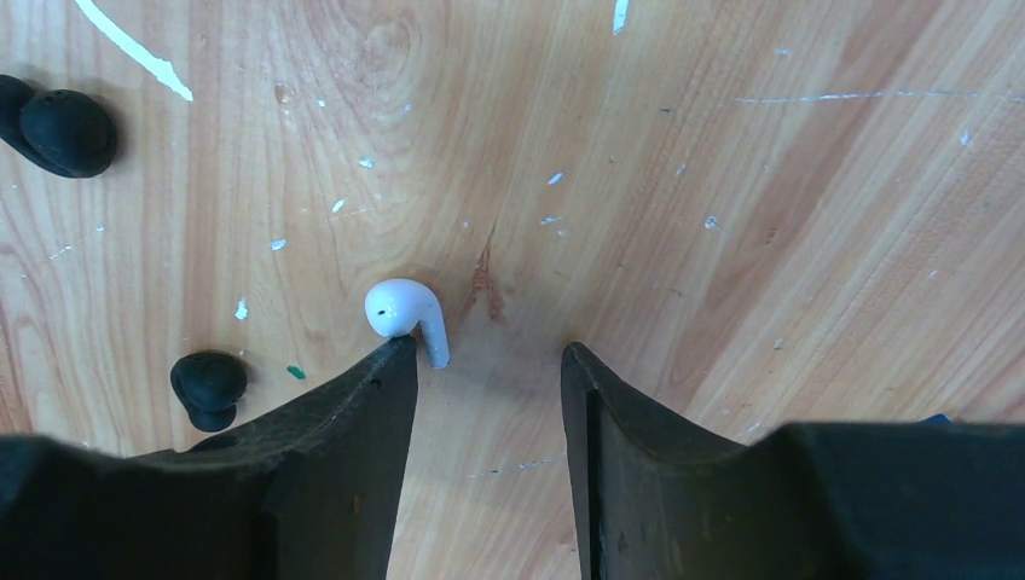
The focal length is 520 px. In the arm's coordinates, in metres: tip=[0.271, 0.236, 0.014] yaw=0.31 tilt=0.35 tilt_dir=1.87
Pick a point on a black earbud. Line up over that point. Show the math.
Black earbud: at (58, 129)
Going straight down, the gripper lands at: (486, 346)
Error right in the picture ≈ -0.088 m
Error up in the picture ≈ 0.066 m
Picture right, in the arm's axes = (cos(yaw), sin(yaw)) = (cos(0.31), sin(0.31)) = (0.952, 0.305)
Picture up, in the arm's axes = (-sin(yaw), cos(yaw)) = (-0.305, 0.952)
Move = error right · picture right + error up · picture up = -0.088 · (0.952, 0.305) + 0.066 · (-0.305, 0.952) = (-0.104, 0.036) m
New position = tip + move = (0.271, 0.236) + (-0.104, 0.036) = (0.167, 0.272) m
Distance to move = √((-0.104)² + 0.036²) = 0.110 m
Already lined up (within 0.02 m)? 0.110 ≥ 0.02, so no
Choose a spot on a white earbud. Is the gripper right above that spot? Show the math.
White earbud: at (400, 305)
Going straight down, the gripper lands at: (486, 346)
Error right in the picture ≈ -0.022 m
Error up in the picture ≈ 0.017 m
Picture right, in the arm's axes = (cos(yaw), sin(yaw)) = (cos(0.31), sin(0.31)) = (0.952, 0.305)
Picture up, in the arm's axes = (-sin(yaw), cos(yaw)) = (-0.305, 0.952)
Move = error right · picture right + error up · picture up = -0.022 · (0.952, 0.305) + 0.017 · (-0.305, 0.952) = (-0.026, 0.009) m
New position = tip + move = (0.271, 0.236) + (-0.026, 0.009) = (0.245, 0.245) m
Distance to move = √((-0.026)² + 0.009²) = 0.028 m
Lined up (within 0.02 m)? 0.028 ≥ 0.02, so no
